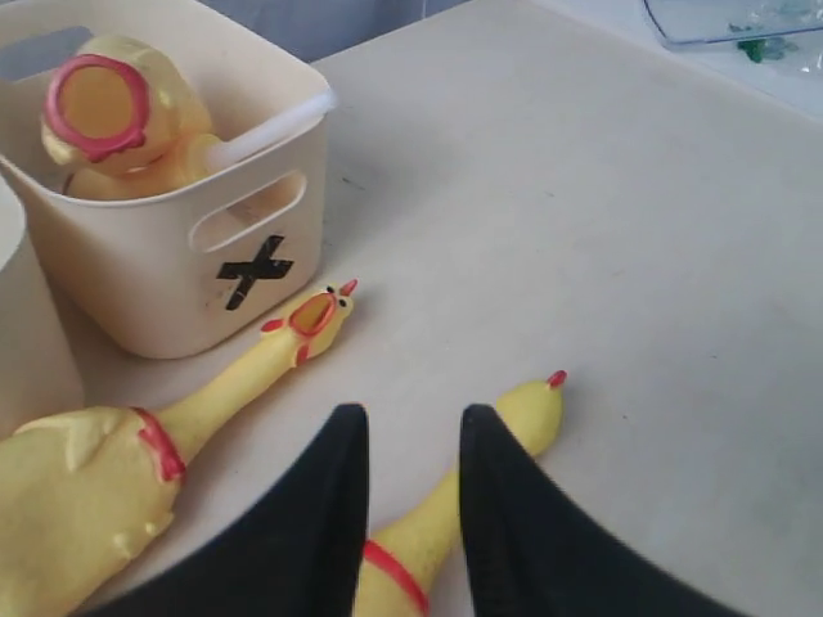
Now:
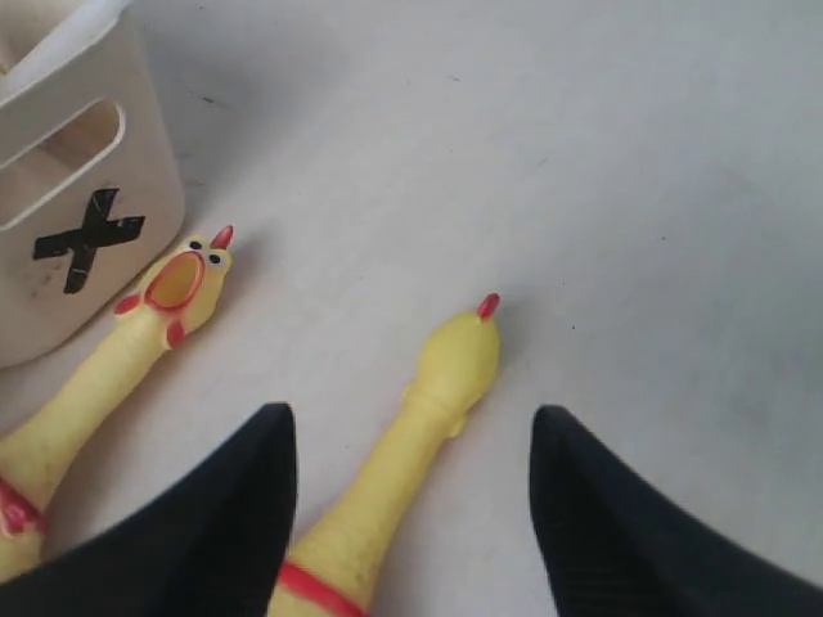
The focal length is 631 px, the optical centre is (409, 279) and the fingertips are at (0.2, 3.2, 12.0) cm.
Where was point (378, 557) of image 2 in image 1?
[439, 558]
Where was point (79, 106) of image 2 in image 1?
[281, 173]
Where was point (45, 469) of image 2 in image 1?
[193, 438]
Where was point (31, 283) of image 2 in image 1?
[209, 295]
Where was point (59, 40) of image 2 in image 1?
[276, 126]
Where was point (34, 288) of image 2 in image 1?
[208, 300]
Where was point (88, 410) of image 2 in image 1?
[230, 401]
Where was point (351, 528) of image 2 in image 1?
[423, 529]
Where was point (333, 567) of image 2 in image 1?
[407, 554]
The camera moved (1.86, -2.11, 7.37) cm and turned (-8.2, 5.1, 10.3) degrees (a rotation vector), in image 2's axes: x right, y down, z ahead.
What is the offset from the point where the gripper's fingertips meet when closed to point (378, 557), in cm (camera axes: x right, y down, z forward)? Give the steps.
Same point in image 1: (439, 558)
Lens distortion: small
Corrected for the turn = (439, 558) rotated by (8.2, -5.1, -10.3) degrees = (422, 451)
Shift in y = 451 - 557 = -106 px
Pixels from centre = 451 - 279 = 172 px
Depth = (focal length * move down - pixels from centre * move ahead) / shift = (631 * (-2.11) - 172 * 7.37) / (-106) = (-1331.41 - 1267.64) / (-106) = -2599.05 / (-106) = 24.5 cm
Right of the camera = (x - centre x) * depth / focal length = (378 - 409) * 24.5 / 631 = -1.2 cm
Down from the camera = (y - centre y) * depth / focal length = (557 - 279) * 24.5 / 631 = 10.8 cm
Offset = (right, down, depth) - fingertips = (-1.2, 10.8, 24.5) - (0.2, 3.2, 12.0) = (-1.4, 7.6, 12.5) cm
If I closed now, would that point be between the fingertips? no
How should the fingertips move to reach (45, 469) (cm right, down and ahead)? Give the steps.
Same point in image 1: (193, 438)
Lens distortion: small
Corrected for the turn = (193, 438) rotated by (8.2, -5.1, -10.3) degrees = (160, 390)
Shift in x = 160 - 45 = 115 px
Pixels from centre = 160 - 409 = -249 px
Depth = (focal length * move right - pixels from centre * move ahead) / shift = (631 * 1.86 - (-249) * 7.37) / 115 = (1173.66 - (-1835.13)) / 115 = 3008.79 / 115 = 26.2 cm
Right of the camera ≈ -14.9 cm
Down from the camera ≈ 7.8 cm
Offset = (right, down, depth) - fingertips = (-14.9, 7.8, 26.2) - (0.2, 3.2, 12.0) = (-15.1, 4.6, 14.2) cm
If I closed now, would that point be between the fingertips? no
